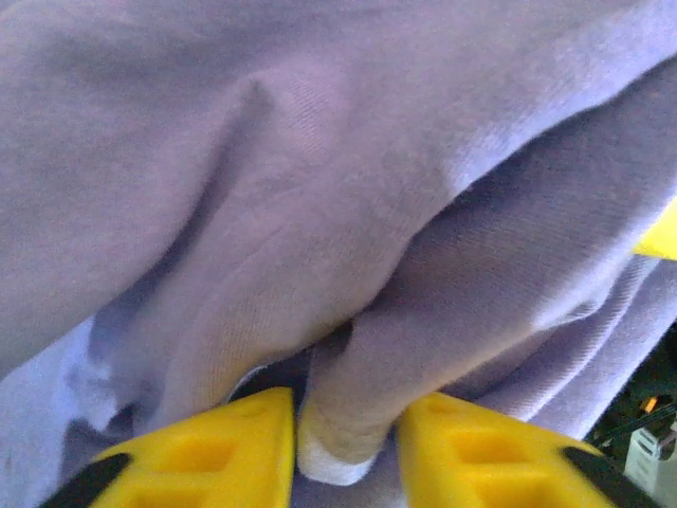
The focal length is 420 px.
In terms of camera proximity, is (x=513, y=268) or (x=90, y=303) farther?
(x=90, y=303)

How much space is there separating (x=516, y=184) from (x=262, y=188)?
45 mm

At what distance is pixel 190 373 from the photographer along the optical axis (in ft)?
0.260

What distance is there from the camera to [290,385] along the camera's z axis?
9.1 cm

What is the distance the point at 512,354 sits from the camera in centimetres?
8.4

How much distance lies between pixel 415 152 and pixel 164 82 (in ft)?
0.208

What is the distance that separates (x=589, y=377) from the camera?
0.094 meters

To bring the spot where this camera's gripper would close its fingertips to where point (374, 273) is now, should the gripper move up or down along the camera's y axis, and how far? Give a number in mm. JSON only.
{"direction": "up", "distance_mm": 32}

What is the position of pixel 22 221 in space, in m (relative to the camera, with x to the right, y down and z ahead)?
(-0.066, -0.007, 0.086)

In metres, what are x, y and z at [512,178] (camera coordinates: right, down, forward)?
(0.026, -0.011, 0.063)

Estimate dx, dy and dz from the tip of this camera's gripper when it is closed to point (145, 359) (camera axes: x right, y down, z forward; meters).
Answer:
(-0.046, -0.011, 0.001)

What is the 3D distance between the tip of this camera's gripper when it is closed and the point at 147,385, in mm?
46

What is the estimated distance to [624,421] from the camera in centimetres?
38.4

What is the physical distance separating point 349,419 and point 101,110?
0.275 feet

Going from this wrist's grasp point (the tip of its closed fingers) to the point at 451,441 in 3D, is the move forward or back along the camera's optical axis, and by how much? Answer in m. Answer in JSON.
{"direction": "back", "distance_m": 0.026}

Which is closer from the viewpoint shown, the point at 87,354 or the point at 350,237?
the point at 350,237

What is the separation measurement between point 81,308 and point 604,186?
10.1 cm

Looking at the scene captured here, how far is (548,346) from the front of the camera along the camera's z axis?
0.283 feet

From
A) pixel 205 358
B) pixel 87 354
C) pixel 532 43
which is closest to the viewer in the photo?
pixel 532 43

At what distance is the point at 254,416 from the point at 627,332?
0.082m

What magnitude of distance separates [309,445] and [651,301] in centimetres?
7.9

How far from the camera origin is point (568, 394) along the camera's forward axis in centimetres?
9.4

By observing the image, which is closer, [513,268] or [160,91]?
[513,268]

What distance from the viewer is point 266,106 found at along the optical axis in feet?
0.262

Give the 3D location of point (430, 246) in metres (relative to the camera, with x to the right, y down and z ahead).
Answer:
(0.015, -0.001, 0.067)

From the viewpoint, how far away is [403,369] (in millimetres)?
70

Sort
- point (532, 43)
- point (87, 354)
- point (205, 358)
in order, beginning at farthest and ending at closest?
point (87, 354) > point (205, 358) > point (532, 43)
